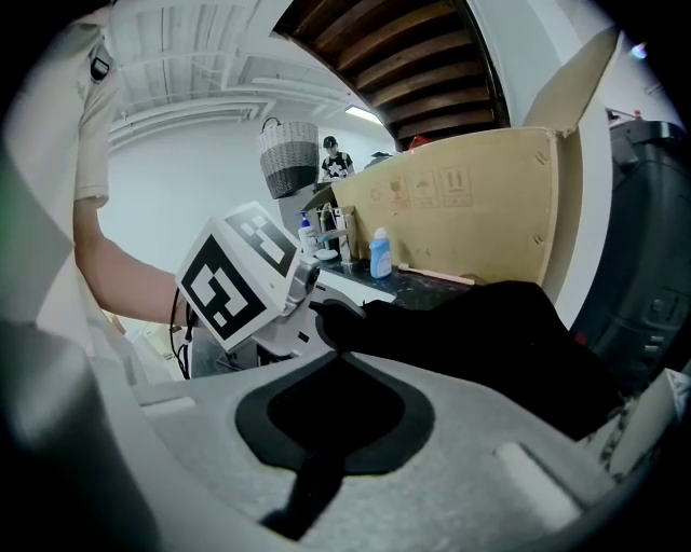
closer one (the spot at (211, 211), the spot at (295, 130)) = the spot at (295, 130)
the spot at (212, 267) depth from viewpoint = 7.7 cm
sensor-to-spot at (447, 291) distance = 29.1 cm
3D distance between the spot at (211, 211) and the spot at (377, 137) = 333.0 cm
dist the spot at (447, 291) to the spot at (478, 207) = 16.6 cm
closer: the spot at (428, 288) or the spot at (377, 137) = the spot at (428, 288)
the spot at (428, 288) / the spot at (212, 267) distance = 34.4 cm
